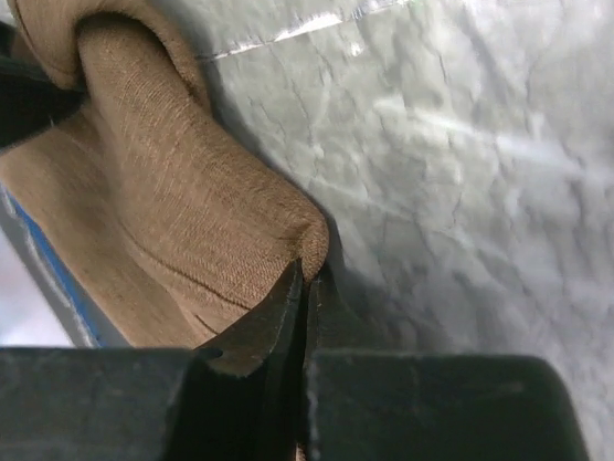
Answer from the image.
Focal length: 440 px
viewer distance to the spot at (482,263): 11 cm
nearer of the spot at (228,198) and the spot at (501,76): The spot at (501,76)
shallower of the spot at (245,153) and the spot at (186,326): The spot at (245,153)
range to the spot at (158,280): 19 cm
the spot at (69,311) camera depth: 32 cm
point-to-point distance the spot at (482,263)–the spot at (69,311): 31 cm
